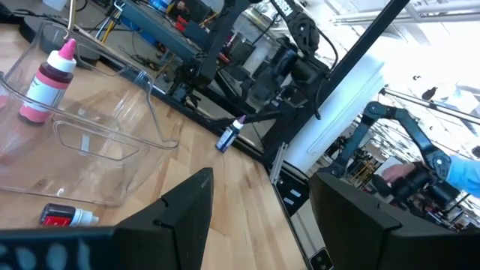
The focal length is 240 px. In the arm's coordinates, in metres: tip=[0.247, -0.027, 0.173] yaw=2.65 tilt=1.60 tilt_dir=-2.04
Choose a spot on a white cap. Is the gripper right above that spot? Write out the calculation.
White cap: at (62, 64)
Spot straight below the gripper: below the image
Offset right in the image ≈ -0.189 m
Offset up in the image ≈ 0.167 m
Image right, in the arm's axes = (cos(yaw), sin(yaw)) = (cos(2.65), sin(2.65)) = (-0.882, 0.472)
Image up, in the arm's axes = (-sin(yaw), cos(yaw)) = (-0.472, -0.882)
Move = offset right * image right + offset up * image up = -0.189 * (-0.882, 0.472) + 0.167 * (-0.472, -0.882) = (0.088, -0.237) m
New position = tip + move = (0.247, -0.027) + (0.088, -0.237) = (0.335, -0.264) m
Length of the move = sqrt(0.088^2 + (-0.237)^2) = 0.253 m
Lined up (within 0.02 m)? 0.253 >= 0.02, so no
